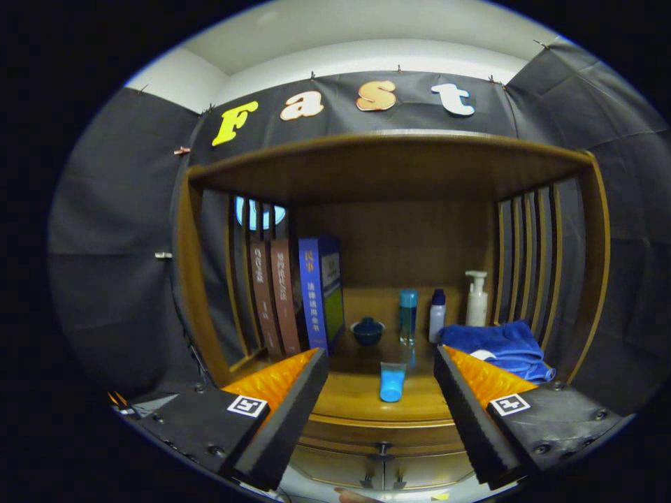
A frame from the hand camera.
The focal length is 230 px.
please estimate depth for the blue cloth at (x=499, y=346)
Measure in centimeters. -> 24.6
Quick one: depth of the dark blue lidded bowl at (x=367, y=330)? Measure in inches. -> 17.3
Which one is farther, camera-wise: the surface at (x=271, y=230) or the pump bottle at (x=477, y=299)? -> surface at (x=271, y=230)
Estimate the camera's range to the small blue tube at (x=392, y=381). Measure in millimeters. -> 285
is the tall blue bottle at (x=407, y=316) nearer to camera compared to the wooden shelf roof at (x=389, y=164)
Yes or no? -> No.
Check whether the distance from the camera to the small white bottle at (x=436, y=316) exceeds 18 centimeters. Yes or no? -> Yes.
